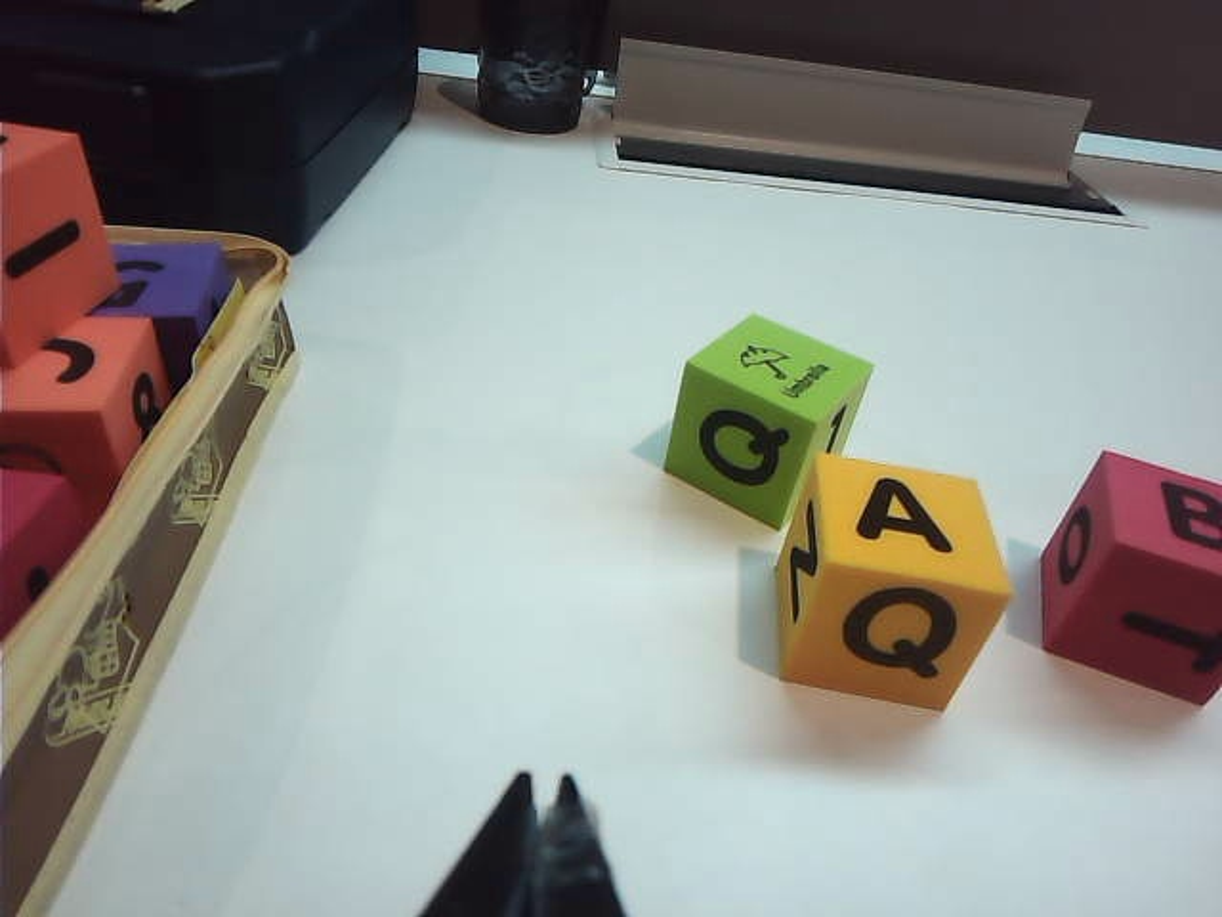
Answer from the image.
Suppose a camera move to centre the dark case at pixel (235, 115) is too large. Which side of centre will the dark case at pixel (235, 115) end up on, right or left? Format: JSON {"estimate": "right"}
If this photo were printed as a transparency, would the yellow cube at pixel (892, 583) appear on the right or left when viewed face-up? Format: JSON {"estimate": "right"}
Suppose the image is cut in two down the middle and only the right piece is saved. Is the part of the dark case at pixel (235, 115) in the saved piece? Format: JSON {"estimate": "no"}
